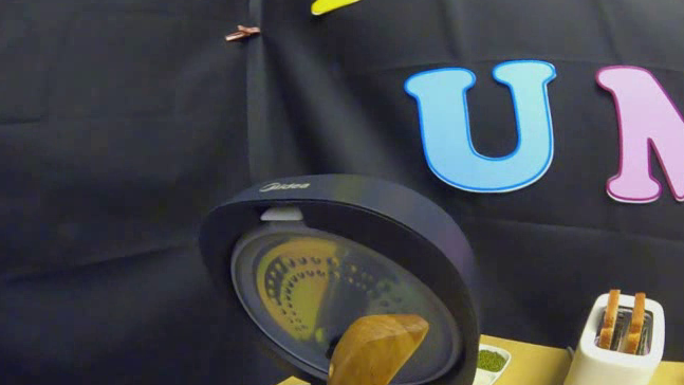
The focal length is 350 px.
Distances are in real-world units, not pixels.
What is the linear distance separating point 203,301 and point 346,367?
94.2 cm

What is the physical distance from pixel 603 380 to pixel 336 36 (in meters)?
0.99

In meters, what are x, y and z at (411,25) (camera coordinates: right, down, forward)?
(0.160, -0.456, 0.701)

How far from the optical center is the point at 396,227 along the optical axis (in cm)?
15.5

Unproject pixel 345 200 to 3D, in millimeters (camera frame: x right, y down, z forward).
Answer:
(2, 4, 165)

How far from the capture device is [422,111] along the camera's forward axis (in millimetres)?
719

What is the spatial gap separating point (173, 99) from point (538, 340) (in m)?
1.18

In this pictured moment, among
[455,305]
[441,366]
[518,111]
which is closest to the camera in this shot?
[455,305]

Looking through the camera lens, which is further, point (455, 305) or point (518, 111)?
point (518, 111)

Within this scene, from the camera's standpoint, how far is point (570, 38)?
0.50 m

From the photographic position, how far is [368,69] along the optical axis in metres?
0.78

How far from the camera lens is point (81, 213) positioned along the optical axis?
0.68 m

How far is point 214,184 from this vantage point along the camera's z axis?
3.066 ft

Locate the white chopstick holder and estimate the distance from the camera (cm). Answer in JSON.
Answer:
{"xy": [609, 374], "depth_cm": 25.8}

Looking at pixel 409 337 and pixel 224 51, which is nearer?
pixel 409 337

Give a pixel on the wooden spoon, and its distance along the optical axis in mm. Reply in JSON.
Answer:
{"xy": [371, 359], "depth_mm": 95}

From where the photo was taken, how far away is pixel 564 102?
0.54 m

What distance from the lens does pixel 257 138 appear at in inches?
35.81

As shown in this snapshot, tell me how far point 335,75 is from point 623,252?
31.99 inches

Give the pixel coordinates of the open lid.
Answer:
[345, 285]
